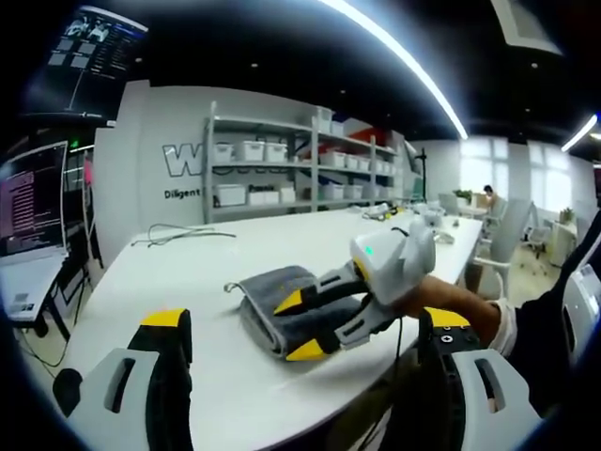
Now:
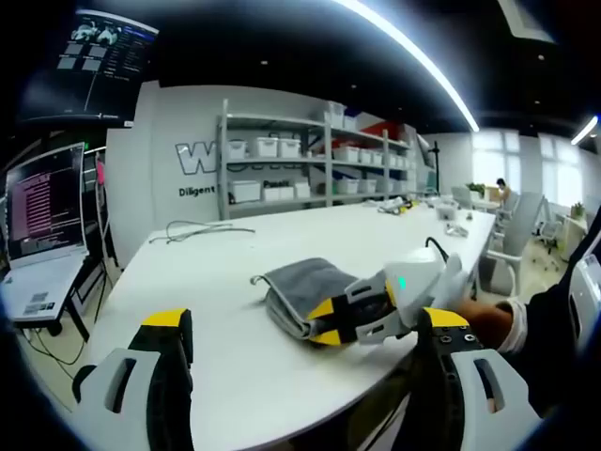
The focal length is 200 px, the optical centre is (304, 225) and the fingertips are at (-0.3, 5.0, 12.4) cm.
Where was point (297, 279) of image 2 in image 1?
[272, 288]
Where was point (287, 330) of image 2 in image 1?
[260, 341]
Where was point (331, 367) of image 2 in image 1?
[310, 381]
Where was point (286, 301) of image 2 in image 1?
[260, 310]
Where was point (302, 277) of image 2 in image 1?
[278, 286]
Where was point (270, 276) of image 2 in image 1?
[245, 284]
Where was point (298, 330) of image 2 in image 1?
[270, 341]
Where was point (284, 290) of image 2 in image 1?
[257, 299]
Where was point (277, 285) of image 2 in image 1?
[251, 293]
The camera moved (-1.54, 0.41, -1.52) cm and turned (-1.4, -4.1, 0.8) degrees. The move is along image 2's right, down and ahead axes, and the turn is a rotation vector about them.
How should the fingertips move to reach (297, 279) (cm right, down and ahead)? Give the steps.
In image 1: (272, 288)
Lens distortion: small
Corrected for the turn = (272, 288) rotated by (1.4, 4.1, -0.8) degrees = (288, 282)
Shift in x = 288 - 297 = -9 px, too small to triangulate
Depth ≈ 36.2 cm
Right of the camera ≈ -1.3 cm
Down from the camera ≈ 10.1 cm
Offset = (right, down, depth) - fingertips = (-1.3, 10.1, 36.2) - (-0.3, 5.0, 12.4) = (-1.0, 5.1, 23.8) cm
Would the fingertips close on that exact spot? no
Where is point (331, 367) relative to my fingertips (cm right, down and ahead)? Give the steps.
In image 1: (310, 381)
Lens distortion: too large to triangulate
Depth ≈ 21.2 cm
Right of the camera ≈ 3.6 cm
Down from the camera ≈ 18.7 cm
Offset = (right, down, depth) - fingertips = (3.6, 18.7, 21.2) - (-0.3, 5.0, 12.4) = (3.9, 13.7, 8.8) cm
Would the fingertips close on that exact spot? no
